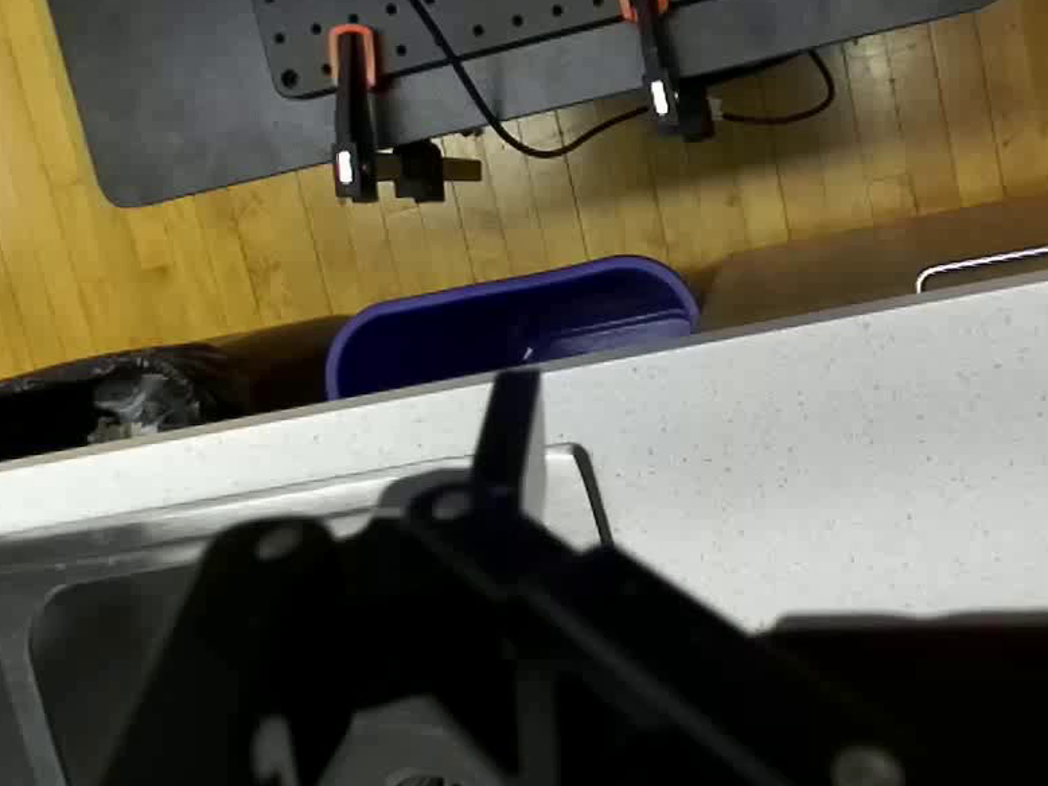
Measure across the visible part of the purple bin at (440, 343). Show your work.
Real size ≈ 35.9 cm
Edges: (327, 353), (690, 290)
Apparent size = sqrt((690 - 327)^2 + (353 - 290)^2) = 368 px
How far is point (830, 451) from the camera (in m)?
0.542
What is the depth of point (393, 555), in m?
0.114
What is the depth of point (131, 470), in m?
0.613
